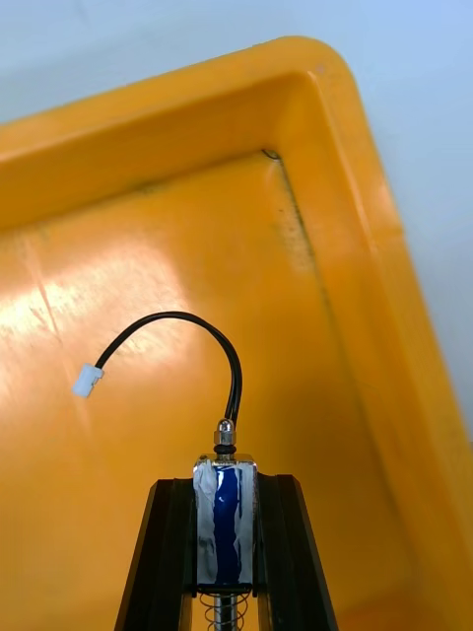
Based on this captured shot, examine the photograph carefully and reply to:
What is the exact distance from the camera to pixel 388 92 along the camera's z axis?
232 millimetres

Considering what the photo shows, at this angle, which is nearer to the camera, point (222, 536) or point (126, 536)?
point (222, 536)

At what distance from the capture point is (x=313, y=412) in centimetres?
22.4

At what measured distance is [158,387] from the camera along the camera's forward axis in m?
0.221

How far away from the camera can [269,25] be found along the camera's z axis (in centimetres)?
23.0

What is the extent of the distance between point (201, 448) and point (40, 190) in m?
0.161

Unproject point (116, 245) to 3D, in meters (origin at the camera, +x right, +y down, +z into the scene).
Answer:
(-0.063, -0.034, 0.222)

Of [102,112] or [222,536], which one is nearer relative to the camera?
[222,536]

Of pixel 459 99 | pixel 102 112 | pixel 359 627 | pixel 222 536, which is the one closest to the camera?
pixel 222 536

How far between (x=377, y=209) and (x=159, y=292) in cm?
12.3

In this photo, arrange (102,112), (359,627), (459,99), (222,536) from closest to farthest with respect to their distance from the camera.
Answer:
(222,536) → (102,112) → (359,627) → (459,99)

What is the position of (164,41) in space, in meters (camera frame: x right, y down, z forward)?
(-0.037, -0.157, 0.227)

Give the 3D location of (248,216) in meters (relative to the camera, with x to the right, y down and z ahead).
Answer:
(0.013, -0.052, 0.225)

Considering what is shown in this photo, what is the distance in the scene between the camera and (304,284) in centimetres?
22.6

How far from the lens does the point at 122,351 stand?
22.0 cm

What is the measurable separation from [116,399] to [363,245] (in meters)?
0.154

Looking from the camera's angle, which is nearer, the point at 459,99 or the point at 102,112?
the point at 102,112

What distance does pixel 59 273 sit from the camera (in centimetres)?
22.0

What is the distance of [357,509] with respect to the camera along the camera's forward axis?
224 mm

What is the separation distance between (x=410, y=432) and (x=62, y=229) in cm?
21.0

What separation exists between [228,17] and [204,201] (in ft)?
0.372

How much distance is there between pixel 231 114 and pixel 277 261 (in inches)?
3.27

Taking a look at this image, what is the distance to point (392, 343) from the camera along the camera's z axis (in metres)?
0.167
